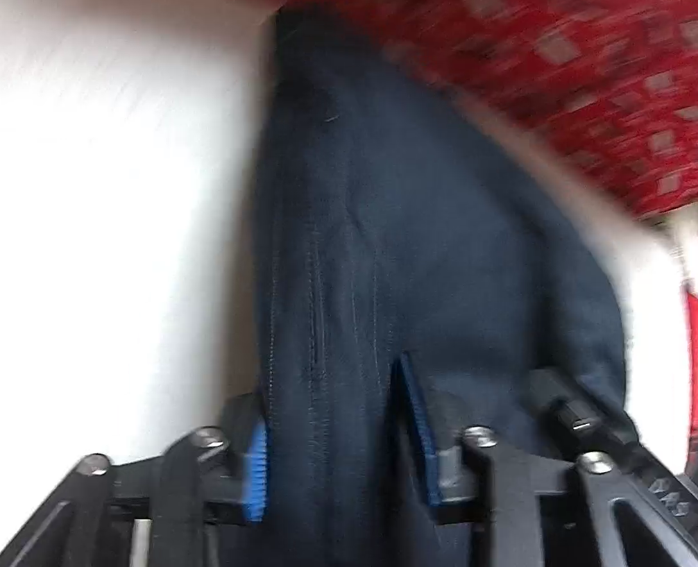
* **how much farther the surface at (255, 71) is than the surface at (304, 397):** 4.7 inches
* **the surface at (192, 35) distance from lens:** 8.2 inches
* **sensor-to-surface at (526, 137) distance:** 12.6 inches
